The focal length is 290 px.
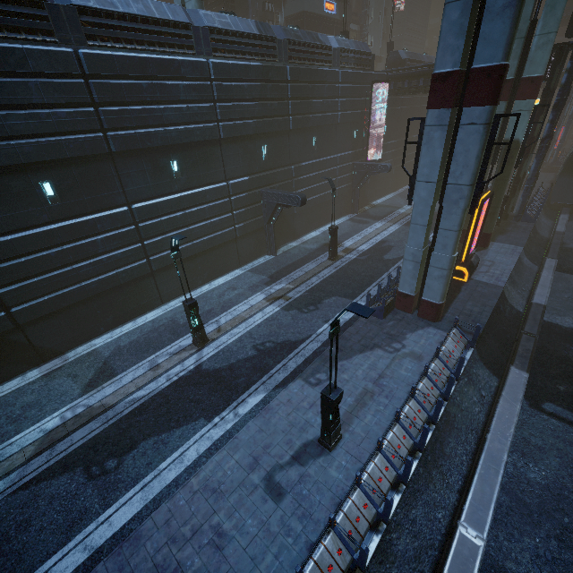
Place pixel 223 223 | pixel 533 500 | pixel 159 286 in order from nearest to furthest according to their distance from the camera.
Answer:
pixel 533 500
pixel 159 286
pixel 223 223

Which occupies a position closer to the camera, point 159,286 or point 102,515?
point 102,515

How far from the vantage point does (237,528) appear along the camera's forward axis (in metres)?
7.61

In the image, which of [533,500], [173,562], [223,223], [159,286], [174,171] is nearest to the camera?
[173,562]

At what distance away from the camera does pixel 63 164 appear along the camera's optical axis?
38.7 feet

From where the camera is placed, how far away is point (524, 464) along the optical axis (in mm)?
9500

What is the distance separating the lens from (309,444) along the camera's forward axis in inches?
371

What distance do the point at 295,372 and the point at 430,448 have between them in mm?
5361

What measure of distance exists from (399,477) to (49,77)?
59.7 ft

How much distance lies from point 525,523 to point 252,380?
9.47 meters

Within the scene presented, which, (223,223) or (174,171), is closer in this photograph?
(174,171)

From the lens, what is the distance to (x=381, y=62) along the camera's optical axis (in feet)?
164

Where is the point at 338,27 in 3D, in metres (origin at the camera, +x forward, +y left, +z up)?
(33.91, -6.20, 30.67)

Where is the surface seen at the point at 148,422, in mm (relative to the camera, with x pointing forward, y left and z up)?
(10492, 5066, -4967)

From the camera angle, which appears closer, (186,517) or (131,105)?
(186,517)

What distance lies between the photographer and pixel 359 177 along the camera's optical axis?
27297 millimetres

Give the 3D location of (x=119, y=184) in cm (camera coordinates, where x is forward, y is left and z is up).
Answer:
(1354, 789, 480)

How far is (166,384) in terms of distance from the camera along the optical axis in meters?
11.9

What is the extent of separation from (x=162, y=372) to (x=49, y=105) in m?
11.4

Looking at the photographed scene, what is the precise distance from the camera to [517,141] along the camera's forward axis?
56.4 ft

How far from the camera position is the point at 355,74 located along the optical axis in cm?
2347

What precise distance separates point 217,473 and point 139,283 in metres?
10.8

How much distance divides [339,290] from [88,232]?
13.2 m
